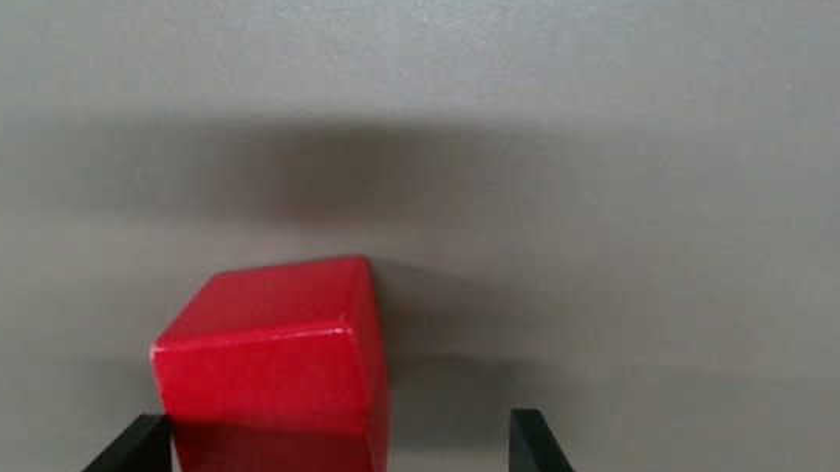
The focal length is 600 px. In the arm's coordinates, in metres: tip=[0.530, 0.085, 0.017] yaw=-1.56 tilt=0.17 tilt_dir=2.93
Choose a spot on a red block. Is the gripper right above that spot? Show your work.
Red block: at (274, 386)
Where the gripper would land: (341, 425)
Offset right in the image ≈ -0.014 m
Offset up in the image ≈ 0.022 m
Image right, in the arm's axes = (cos(yaw), sin(yaw)) = (cos(-1.56), sin(-1.56)) = (0.011, -1.000)
Image up, in the arm's axes = (-sin(yaw), cos(yaw)) = (1.000, 0.011)
Move = offset right × image right + offset up × image up = -0.014 × (0.011, -1.000) + 0.022 × (1.000, 0.011) = (0.022, 0.014) m
Goal = tip + move = (0.530, 0.085) + (0.022, 0.014) = (0.552, 0.099) m
Length of the move = √(0.022² + 0.014²) = 0.026 m
Lined up (within 0.02 m)? 0.026 ≥ 0.02, so no
